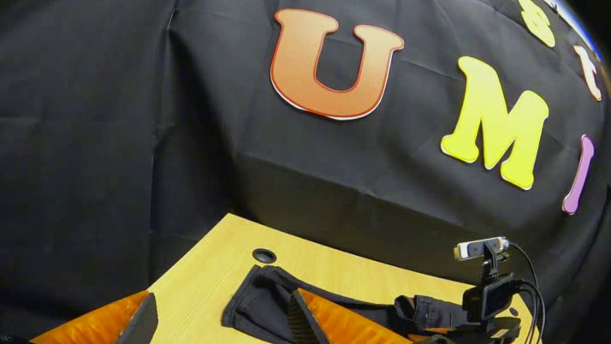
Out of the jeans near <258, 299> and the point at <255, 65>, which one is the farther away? the point at <255, 65>
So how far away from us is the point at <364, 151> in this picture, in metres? 0.626 meters
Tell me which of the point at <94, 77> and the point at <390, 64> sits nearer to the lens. the point at <94, 77>
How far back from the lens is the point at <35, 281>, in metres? 0.389 meters
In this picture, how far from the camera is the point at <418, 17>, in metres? 0.556 meters
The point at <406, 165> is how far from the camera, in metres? 0.624 meters
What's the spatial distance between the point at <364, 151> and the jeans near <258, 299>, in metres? 0.425 meters
